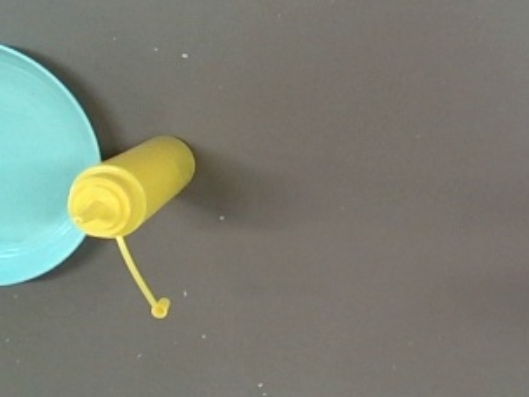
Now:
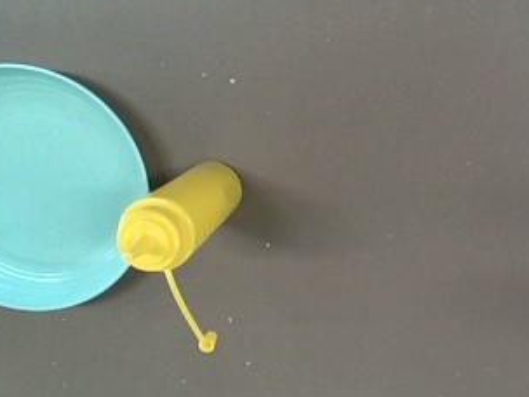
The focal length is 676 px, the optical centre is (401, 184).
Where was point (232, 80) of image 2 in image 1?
[184, 55]
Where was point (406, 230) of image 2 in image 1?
[358, 202]
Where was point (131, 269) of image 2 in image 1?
[83, 241]
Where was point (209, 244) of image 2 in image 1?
[162, 215]
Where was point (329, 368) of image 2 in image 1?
[284, 339]
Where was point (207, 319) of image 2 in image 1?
[161, 288]
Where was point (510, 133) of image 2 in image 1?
[458, 106]
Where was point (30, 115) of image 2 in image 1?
out of view
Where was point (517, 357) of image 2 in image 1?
[467, 325]
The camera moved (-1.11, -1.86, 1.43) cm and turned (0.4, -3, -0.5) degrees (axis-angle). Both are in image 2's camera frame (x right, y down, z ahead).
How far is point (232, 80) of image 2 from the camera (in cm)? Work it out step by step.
In image 1: (184, 55)
Lens distortion: small
With the camera's turn undone = (184, 55) rotated by (-0.4, 3, 0.5) degrees = (224, 60)
Parallax in y = 60 - 80 = -20 px
Pixels from centre = 60 - 184 = -124 px
Depth = (focal length * move down - pixels from centre * move ahead) / parallax = (676 * (-1.86) - (-124) * 1.43) / (-20) = (-1257.36 - (-177.32)) / (-20) = -1080.04 / (-20) = 54.0 cm
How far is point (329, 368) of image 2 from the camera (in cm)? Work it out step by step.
In image 1: (284, 339)
Lens distortion: small
With the camera's turn undone = (284, 339) rotated by (-0.4, 3, 0.5) degrees = (319, 342)
Parallax in y = 342 - 368 = -26 px
Pixels from centre = 342 - 184 = 158 px
Depth = (focal length * move down - pixels from centre * move ahead) / parallax = (676 * (-1.86) - 158 * 1.43) / (-26) = (-1257.36 - 225.94) / (-26) = -1483.3 / (-26) = 57.0 cm
